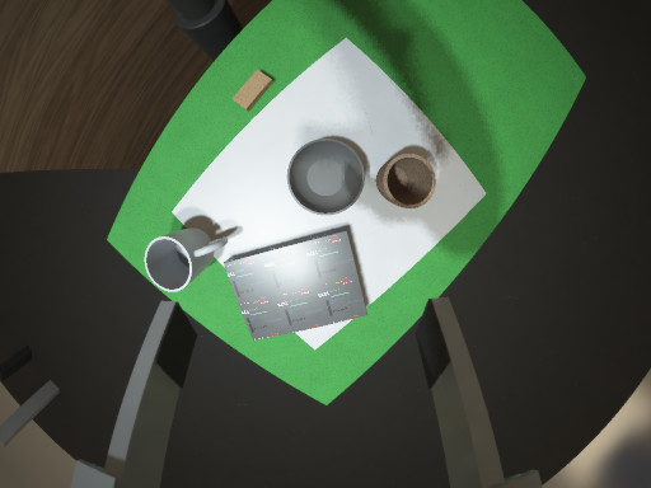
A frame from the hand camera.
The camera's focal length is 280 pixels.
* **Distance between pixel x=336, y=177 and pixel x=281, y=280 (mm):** 163 millimeters
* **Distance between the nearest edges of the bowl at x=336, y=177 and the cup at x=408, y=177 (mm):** 16 millimeters
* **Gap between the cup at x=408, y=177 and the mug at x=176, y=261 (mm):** 209 millimeters
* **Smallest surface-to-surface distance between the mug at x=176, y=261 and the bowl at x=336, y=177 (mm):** 105 millimeters
